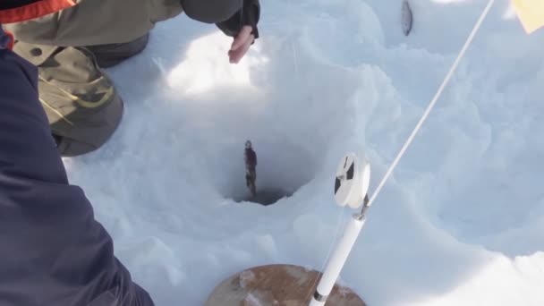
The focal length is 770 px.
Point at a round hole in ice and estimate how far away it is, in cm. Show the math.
Pixel: (271, 174)
Opposite edges: (221, 191), (315, 157)
Apparent size = sqrt((315 - 221)^2 + (191 - 157)^2) = 100 px
True size: about 25.0 cm
Depth = focal length * true size / apparent size = 770 * 25.0 / 100 = 192.5 cm
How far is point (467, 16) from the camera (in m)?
2.137
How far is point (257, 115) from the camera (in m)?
1.902
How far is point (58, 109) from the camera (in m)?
1.746
